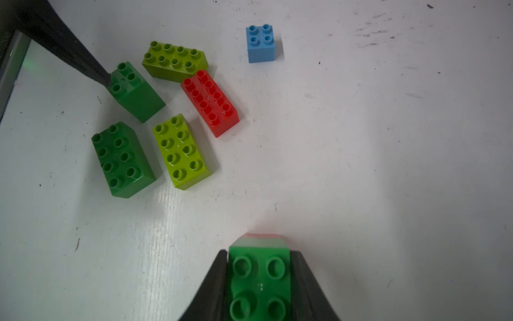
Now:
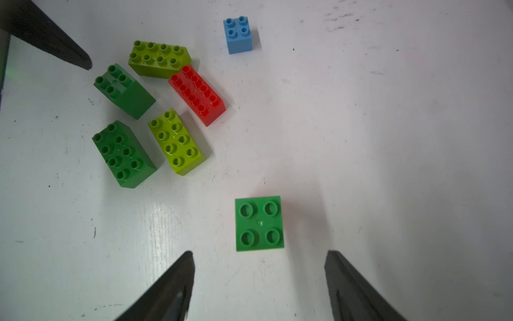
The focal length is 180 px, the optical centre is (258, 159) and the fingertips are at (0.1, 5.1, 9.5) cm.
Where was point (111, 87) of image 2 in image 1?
[117, 85]
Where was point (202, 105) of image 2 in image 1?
[214, 114]
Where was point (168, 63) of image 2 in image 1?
[182, 66]
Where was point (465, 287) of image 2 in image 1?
out of view
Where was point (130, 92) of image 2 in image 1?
[138, 92]
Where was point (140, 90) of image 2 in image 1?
[149, 92]
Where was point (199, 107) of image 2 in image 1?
[211, 116]
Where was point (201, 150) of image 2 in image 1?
[206, 164]
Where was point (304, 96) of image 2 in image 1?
[330, 114]
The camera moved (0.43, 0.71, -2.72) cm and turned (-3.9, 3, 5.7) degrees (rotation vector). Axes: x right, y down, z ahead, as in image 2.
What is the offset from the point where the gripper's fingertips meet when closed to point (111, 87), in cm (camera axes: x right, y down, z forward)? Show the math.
Same point in image 1: (117, 85)
Lens distortion: small
With the camera's turn undone = (117, 85) rotated by (3.9, -3, -5.7) degrees = (89, 83)
Parallax in x = 89 − 111 = -22 px
Pixels from centre = 89 − 258 = -169 px
Depth = (focal length × move right − pixels from centre × move ahead) ÷ parallax = (180 × 0.43 − (-169) × (-2.72)) ÷ (-22) = (77.4 − 459.68) ÷ (-22) = -382.28 ÷ (-22) = 17.4 cm
Right of the camera ≈ -14.3 cm
Down from the camera ≈ -6.5 cm
From the fingertips = (right, down, depth) − fingertips = (-14.3, -6.5, 17.4) − (0.1, 5.1, 9.5) = (-14.4, -11.6, 7.9) cm
Would closing now pinch that exact spot? no
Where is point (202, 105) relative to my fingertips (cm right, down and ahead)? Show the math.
Same point in image 1: (214, 114)
Lens distortion: small
With the camera's turn undone = (214, 114) rotated by (3.9, -3, -5.7) degrees = (198, 105)
Parallax in x = 198 − 202 = -4 px, too small to triangulate
Estimated depth ≈ 20.1 cm
Right of the camera ≈ -6.3 cm
Down from the camera ≈ -5.6 cm
From the fingertips = (right, down, depth) − fingertips = (-6.3, -5.6, 20.1) − (0.1, 5.1, 9.5) = (-6.4, -10.7, 10.6) cm
Would closing now pinch that exact spot? no
